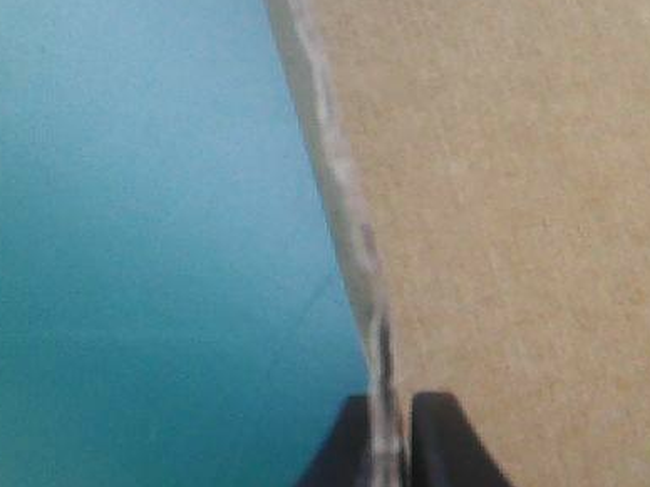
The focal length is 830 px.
Operator: What's the depth to the teal-green cover near <71, 210>? Measure in cm. Just the number.
Robot: 32.0
Operator: how far apart the surface at <226, 221> and the teal-green cover near <71, 210>
Measure in cm. Just the number.
Robot: 5.9
Operator: Report the depth value at the surface at <158, 9>. Measure in cm. Just the number.
Robot: 32.9
Operator: what is distance between the surface at <247, 256> and the surface at <158, 9>
Measure in cm. Just the number.
Robot: 10.5
